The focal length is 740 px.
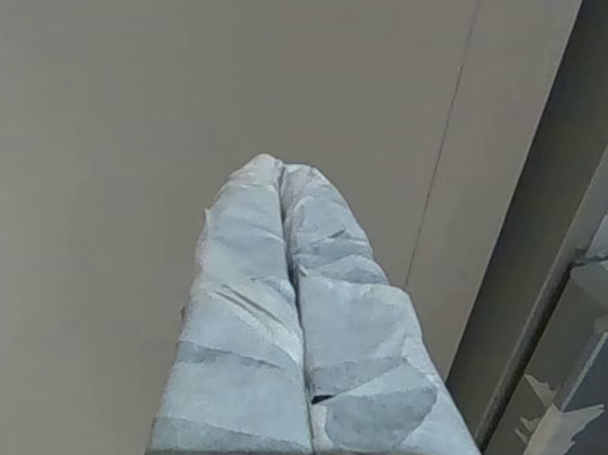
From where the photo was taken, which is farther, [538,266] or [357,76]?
[538,266]

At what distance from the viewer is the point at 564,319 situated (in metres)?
0.59

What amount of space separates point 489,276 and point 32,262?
14.69 inches

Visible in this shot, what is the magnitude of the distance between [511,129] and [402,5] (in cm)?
14.3

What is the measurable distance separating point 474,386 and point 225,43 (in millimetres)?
452

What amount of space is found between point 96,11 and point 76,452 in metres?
0.37

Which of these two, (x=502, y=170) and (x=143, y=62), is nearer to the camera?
(x=143, y=62)

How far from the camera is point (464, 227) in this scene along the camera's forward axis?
552 mm

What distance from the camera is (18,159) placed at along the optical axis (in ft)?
1.20

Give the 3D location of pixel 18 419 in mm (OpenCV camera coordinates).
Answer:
(-204, 137, 507)

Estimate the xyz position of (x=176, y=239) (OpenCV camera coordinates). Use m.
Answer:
(-0.079, 0.007, 0.447)

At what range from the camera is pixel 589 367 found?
1.903 feet

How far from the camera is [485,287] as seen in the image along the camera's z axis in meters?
0.64

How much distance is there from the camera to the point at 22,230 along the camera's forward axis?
397mm

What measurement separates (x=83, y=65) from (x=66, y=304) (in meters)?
0.17

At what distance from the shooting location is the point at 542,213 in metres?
0.56

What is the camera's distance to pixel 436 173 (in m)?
0.50

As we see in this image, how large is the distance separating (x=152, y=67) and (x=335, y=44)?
0.10 metres

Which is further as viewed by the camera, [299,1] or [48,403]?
[48,403]

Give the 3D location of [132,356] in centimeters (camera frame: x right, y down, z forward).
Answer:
(-12.1, 9.0, 50.6)

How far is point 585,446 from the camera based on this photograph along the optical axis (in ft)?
2.18
